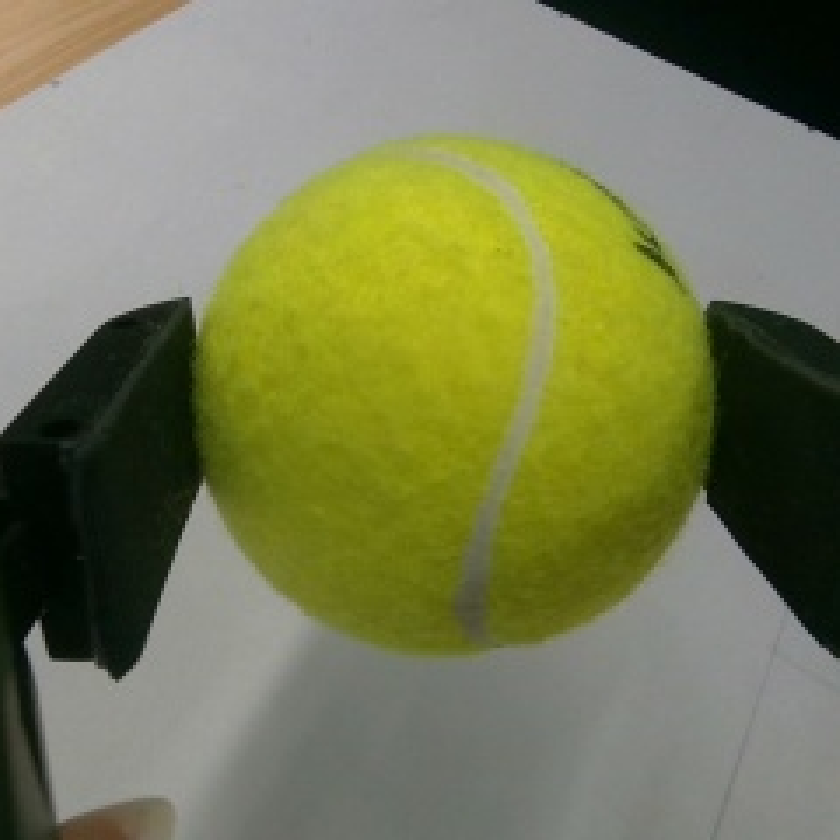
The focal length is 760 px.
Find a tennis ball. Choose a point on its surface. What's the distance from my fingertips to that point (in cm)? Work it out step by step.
Where the fingertips would meet: pixel (431, 387), depth ≈ 10.8 cm
Tennis ball: pixel (456, 386), depth ≈ 6.6 cm
Forward = object depth − fingertip depth = 6.6 − 10.8 = -4.2 cm
Right of the fingertips ≈ 0.0 cm
Down from the fingertips ≈ 0.2 cm
Distance = √(forward² + right² + down²) = √((-4.2)² + 0.0² + 0.2²) = 4.2 cm
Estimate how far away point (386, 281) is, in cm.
6.8
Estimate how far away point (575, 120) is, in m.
0.315
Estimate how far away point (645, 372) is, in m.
0.070
